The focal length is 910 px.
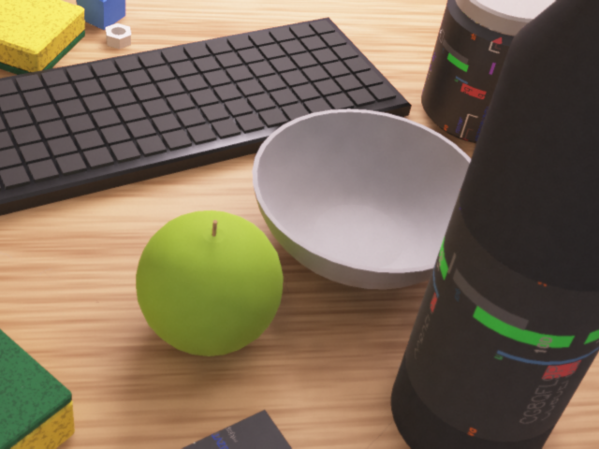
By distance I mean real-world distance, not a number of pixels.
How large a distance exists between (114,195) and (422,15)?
0.36 meters

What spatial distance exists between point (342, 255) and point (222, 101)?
0.16 meters

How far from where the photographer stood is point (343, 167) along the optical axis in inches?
24.99

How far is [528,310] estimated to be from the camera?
0.39 m

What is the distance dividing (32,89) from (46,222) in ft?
0.40

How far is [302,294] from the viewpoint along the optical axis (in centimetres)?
56.8

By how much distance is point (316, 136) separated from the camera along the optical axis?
2.046ft

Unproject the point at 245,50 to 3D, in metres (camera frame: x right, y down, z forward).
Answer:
(-0.043, -0.139, 0.722)

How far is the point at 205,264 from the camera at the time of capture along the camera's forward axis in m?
0.48

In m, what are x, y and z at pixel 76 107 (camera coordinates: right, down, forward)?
(-0.159, -0.084, 0.644)

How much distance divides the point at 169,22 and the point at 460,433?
45.2 centimetres

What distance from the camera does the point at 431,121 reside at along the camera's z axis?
71.4 cm

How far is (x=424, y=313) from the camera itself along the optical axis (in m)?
0.46

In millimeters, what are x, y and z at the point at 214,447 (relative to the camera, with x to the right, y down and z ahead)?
(-42, 111, 451)

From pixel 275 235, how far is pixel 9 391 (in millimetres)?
180

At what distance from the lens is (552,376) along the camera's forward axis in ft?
1.39

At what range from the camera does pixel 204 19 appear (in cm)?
77.7

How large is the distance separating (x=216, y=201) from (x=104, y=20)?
219 millimetres
